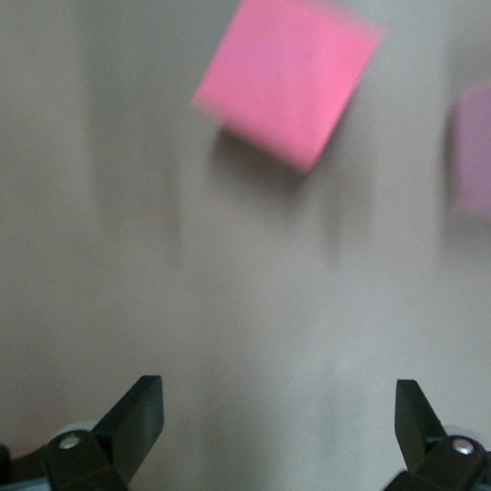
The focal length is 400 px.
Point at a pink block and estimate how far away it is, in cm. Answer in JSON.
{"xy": [279, 82], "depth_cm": 17.3}
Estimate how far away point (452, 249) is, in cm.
24.5
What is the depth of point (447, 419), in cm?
26.4
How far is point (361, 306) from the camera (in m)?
0.250
